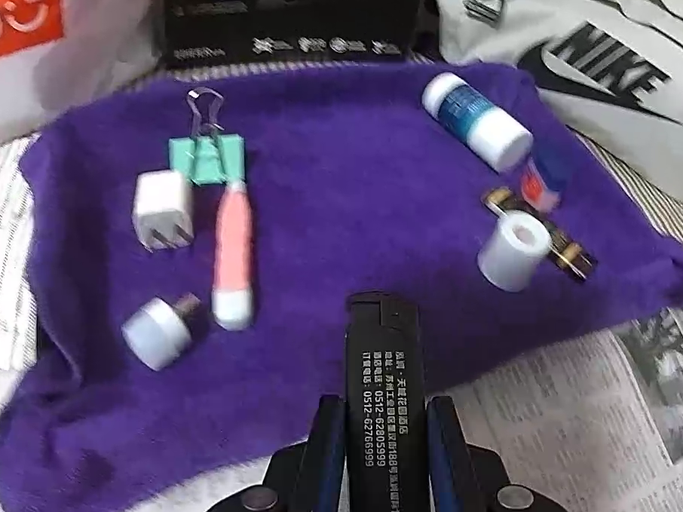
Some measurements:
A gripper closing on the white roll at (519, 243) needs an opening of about 0.027 meters.
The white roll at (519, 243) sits 0.221 meters from the camera.
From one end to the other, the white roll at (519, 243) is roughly 0.042 meters.
